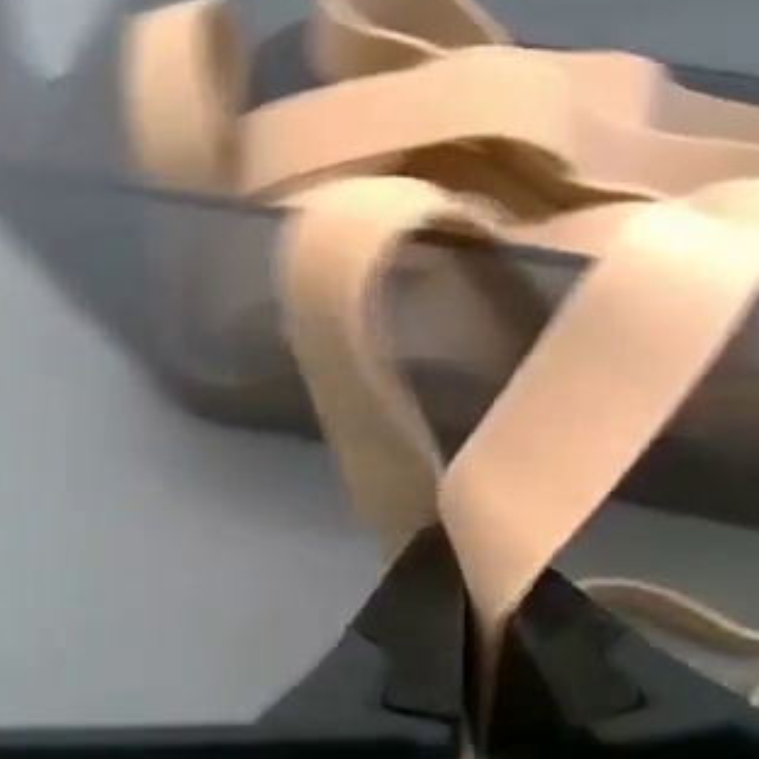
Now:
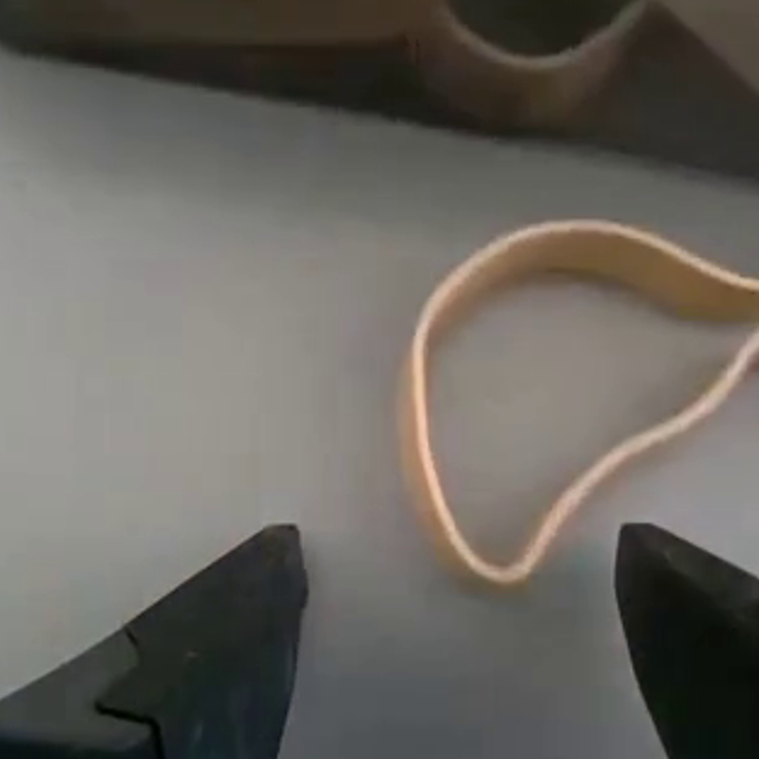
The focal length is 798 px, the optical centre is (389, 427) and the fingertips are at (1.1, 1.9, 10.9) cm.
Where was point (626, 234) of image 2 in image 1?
[644, 588]
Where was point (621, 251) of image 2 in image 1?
[642, 600]
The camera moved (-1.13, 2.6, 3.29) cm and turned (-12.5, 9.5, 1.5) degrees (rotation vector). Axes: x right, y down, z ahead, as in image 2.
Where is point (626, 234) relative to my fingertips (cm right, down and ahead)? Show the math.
In image 1: (644, 588)
Lens distortion: small
With the camera's turn undone = (644, 588) rotated by (12.5, -9.5, -1.5) degrees = (502, 404)
Parallax in y = 404 − 234 = 170 px
Pixels from centre = 404 − 427 = -23 px
Depth = (focal length × move down − pixels from centre × move ahead) / parallax = (798 × 2.6 − (-23) × 3.29) / 170 = (2074.8 − (-75.67)) / 170 = 2150.47 / 170 = 12.6 cm
Right of the camera = (x − centre x) × depth / focal length = (626 − 389) × 12.6 / 798 = 3.7 cm
Down from the camera = (y − centre y) × depth / focal length = (234 − 427) × 12.6 / 798 = -3.0 cm
Offset = (right, down, depth) − fingertips = (3.7, -3.0, 12.6) − (1.1, 1.9, 10.9) = (2.6, -4.9, 1.7) cm
Between the fingers? no
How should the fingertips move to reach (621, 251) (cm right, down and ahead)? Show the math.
In image 1: (642, 600)
Lens distortion: small
With the camera's turn undone = (642, 600) rotated by (12.5, -9.5, -1.5) degrees = (500, 415)
Parallax in y = 415 − 251 = 164 px
Pixels from centre = 415 − 427 = -12 px
Depth = (focal length × move down − pixels from centre × move ahead) / parallax = (798 × 2.6 − (-12) × 3.29) / 164 = (2074.8 − (-39.48)) / 164 = 2114.28 / 164 = 12.9 cm
Right of the camera = (x − centre x) × depth / focal length = (621 − 389) × 12.9 / 798 = 3.8 cm
Down from the camera = (y − centre y) × depth / focal length = (251 − 427) × 12.9 / 798 = -2.8 cm
Offset = (right, down, depth) − fingertips = (3.8, -2.8, 12.9) − (1.1, 1.9, 10.9) = (2.7, -4.7, 2.0) cm
Between the fingers? no
